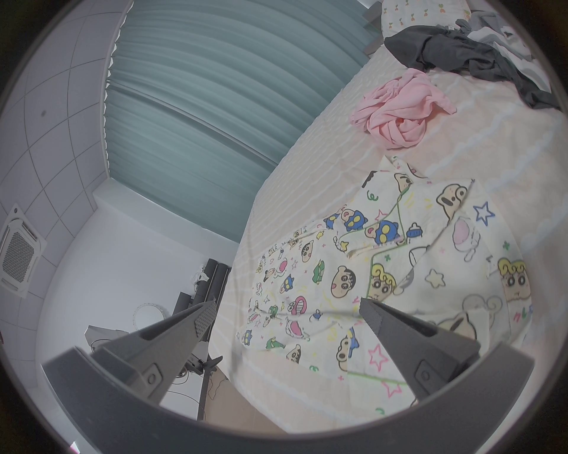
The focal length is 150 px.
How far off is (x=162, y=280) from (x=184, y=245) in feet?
2.075

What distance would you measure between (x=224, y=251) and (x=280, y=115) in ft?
6.900

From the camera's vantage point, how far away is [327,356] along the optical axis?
0.556ft

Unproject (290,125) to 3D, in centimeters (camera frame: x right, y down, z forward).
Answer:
(6.7, -90.5, 121.7)

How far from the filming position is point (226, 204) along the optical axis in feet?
6.470

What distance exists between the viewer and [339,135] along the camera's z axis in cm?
49.1

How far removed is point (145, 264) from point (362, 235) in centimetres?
274.6

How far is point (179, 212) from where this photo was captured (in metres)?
2.146

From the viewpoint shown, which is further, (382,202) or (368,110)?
(368,110)

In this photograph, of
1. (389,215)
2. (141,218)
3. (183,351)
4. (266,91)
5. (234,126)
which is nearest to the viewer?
(183,351)

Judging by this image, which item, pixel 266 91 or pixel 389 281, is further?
pixel 266 91

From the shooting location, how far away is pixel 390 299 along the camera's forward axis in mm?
148

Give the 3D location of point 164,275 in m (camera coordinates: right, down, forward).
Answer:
(-1.788, 0.727, 1.884)

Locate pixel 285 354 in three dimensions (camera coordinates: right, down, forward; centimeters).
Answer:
(0.3, 24.0, 23.8)

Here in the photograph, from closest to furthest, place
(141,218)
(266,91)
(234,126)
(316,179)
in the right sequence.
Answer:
(316,179)
(266,91)
(234,126)
(141,218)

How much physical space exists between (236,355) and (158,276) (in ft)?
7.380

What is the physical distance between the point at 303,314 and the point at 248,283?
1.360 feet

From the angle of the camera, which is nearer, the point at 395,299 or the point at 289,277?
the point at 395,299

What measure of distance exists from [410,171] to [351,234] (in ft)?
0.424

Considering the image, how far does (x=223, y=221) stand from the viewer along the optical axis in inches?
87.62

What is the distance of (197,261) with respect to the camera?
7.310ft

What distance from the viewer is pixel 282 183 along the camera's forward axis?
2.876 feet

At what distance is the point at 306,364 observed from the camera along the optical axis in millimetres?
189
